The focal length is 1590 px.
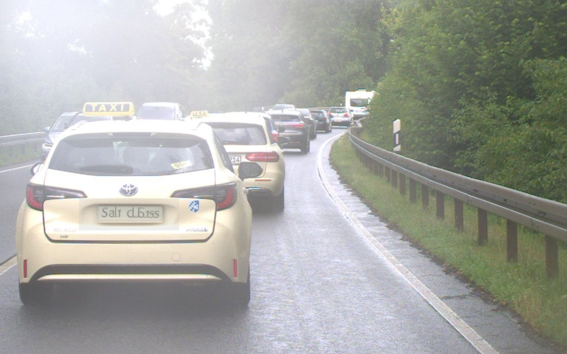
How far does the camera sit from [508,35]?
96.9ft

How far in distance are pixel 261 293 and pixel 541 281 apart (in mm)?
2884

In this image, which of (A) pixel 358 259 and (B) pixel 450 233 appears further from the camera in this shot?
(B) pixel 450 233

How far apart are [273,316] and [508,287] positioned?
209 cm

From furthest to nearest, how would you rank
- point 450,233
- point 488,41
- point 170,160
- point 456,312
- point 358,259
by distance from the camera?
point 488,41 → point 450,233 → point 358,259 → point 170,160 → point 456,312

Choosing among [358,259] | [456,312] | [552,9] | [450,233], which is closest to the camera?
[456,312]

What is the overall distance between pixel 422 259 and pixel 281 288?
3080 millimetres

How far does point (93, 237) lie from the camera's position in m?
11.1

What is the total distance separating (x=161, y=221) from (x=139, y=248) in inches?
10.0

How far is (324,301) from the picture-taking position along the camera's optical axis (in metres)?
12.7

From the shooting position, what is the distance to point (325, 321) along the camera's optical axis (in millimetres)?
11343

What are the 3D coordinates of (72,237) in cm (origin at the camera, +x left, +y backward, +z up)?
(148, -1111, -42)

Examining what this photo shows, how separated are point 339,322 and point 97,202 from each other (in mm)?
1933

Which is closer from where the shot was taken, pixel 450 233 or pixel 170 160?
pixel 170 160

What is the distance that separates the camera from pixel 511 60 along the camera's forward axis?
28.1m

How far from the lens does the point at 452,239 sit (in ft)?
57.2

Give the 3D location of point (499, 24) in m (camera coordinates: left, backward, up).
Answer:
(-3.87, -28.65, 2.72)

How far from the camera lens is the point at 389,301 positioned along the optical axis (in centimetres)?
1277

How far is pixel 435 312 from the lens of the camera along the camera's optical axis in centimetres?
1192

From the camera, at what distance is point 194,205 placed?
438 inches

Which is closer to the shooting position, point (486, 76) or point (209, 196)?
point (209, 196)

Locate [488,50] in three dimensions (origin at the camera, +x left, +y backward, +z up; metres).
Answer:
(-3.69, -28.68, 2.26)

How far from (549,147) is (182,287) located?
39.2ft
